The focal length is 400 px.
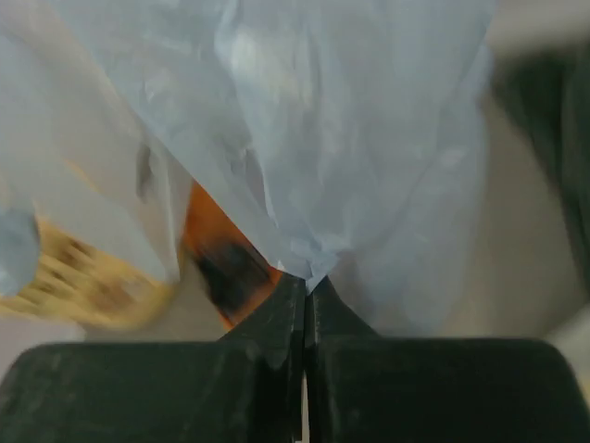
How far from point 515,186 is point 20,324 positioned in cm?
82.8

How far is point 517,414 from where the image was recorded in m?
0.03

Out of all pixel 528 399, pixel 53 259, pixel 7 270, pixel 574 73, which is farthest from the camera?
pixel 53 259

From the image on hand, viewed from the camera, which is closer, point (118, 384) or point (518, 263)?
point (118, 384)

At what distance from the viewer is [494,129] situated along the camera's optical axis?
443 mm

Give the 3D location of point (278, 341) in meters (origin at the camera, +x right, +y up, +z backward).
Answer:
(-0.003, -0.024, -0.079)

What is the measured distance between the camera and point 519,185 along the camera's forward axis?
408 mm

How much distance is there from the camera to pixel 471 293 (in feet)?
1.30

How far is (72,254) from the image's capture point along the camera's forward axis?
1.672 ft

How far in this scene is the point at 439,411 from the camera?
30 mm

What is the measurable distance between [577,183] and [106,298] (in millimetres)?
582

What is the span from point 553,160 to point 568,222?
0.06 m

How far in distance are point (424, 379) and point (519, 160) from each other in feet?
1.49

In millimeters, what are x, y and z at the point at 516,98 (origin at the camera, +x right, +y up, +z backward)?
(242, 134, -425)

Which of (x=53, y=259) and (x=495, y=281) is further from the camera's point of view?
(x=53, y=259)

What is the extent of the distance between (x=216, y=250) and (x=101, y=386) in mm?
497

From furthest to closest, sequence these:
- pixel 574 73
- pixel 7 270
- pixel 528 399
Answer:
pixel 574 73 > pixel 7 270 > pixel 528 399

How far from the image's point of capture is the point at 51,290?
0.51 metres

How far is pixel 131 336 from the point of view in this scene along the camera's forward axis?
64.3 cm

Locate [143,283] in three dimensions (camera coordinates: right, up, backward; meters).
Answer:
(-0.224, -0.092, -0.603)

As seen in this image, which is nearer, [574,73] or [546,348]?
[546,348]

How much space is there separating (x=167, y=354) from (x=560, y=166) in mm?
414

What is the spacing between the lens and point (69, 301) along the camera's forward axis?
0.54 metres
